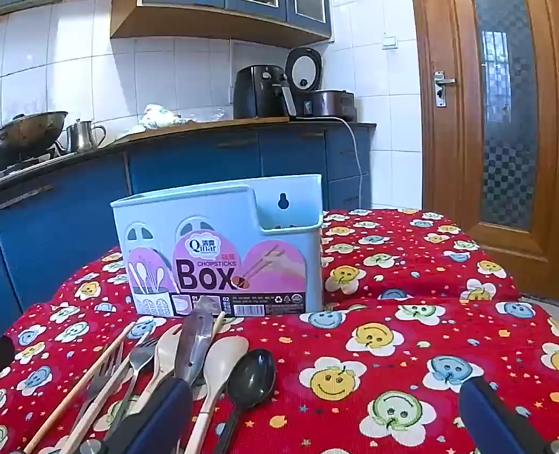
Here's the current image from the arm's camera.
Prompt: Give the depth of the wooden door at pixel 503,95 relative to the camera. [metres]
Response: Approximately 1.088 metres.

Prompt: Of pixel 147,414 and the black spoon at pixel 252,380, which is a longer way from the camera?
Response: The black spoon at pixel 252,380.

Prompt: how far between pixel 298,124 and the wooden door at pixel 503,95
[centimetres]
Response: Approximately 90.6 centimetres.

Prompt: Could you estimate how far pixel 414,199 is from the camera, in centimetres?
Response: Approximately 153.9 centimetres.

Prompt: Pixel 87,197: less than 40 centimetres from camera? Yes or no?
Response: No.

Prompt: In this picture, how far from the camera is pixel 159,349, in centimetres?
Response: Approximately 20.4 centimetres.

